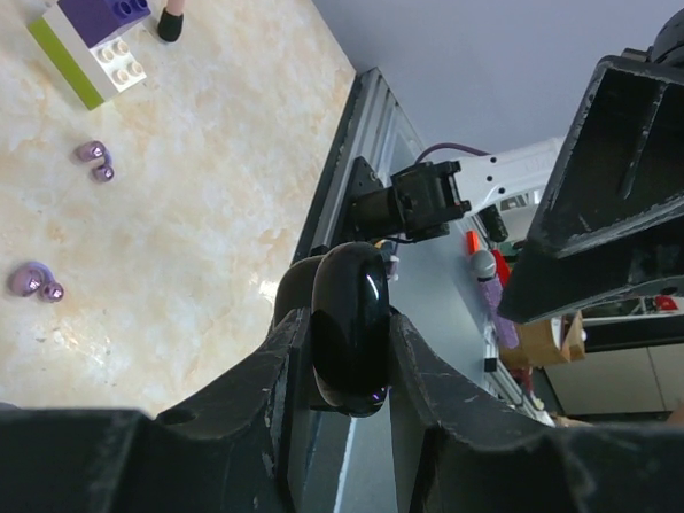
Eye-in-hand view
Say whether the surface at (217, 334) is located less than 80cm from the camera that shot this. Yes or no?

yes

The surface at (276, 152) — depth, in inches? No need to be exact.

roughly 22in

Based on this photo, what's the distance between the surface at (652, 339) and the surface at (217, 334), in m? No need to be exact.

roughly 4.70m

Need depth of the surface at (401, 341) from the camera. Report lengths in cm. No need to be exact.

roughly 12cm

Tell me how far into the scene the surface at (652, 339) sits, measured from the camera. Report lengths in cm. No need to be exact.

roughly 417cm

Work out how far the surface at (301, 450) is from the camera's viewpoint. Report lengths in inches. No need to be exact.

roughly 5in

